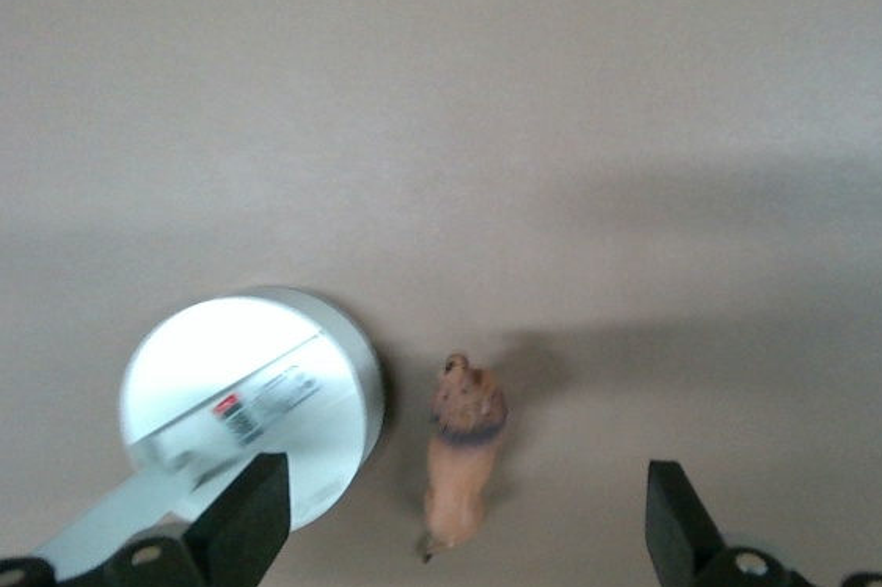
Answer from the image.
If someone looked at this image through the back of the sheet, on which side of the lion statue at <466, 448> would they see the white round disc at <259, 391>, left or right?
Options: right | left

right

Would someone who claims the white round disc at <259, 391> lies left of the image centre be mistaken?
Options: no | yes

no

